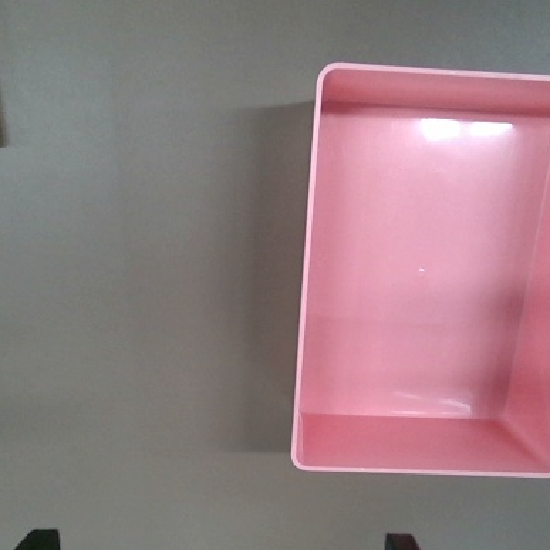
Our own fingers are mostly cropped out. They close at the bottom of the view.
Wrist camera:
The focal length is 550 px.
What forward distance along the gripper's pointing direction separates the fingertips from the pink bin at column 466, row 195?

Approximately 36.6 centimetres

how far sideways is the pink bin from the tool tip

Right 20.4 centimetres

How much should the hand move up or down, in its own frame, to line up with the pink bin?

Up 15.6 centimetres

